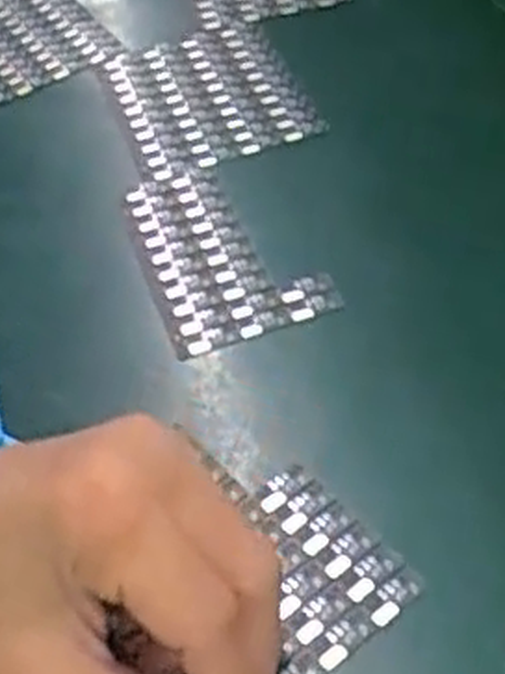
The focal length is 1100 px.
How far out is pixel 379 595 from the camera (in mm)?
331

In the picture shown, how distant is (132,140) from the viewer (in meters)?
0.491

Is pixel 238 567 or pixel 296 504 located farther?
pixel 296 504

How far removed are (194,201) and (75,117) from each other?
92 mm

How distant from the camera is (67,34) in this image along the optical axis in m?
0.554

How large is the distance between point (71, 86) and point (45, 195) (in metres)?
0.083

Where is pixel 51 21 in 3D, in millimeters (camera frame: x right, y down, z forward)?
(-105, -164, 562)

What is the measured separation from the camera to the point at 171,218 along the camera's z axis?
45.2 centimetres

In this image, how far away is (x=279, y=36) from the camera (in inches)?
22.11

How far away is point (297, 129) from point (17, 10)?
0.622ft

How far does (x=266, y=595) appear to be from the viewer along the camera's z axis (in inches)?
11.16

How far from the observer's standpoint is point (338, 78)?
55.1 cm

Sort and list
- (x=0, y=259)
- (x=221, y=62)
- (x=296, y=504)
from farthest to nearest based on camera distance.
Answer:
(x=221, y=62), (x=0, y=259), (x=296, y=504)

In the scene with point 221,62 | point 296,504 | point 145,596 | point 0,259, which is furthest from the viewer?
point 221,62

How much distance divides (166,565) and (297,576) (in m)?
0.087

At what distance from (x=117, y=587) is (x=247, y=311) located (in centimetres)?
16.9

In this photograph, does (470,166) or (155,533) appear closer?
(155,533)

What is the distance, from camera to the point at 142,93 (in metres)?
0.514

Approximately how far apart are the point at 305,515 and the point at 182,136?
0.206 metres

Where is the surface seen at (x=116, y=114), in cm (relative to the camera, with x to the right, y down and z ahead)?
(-6.4, -10.4, 50.6)

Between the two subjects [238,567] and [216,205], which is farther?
[216,205]

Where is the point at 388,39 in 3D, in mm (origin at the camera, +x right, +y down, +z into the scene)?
(71, -154, 565)

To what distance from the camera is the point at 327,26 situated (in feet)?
1.845
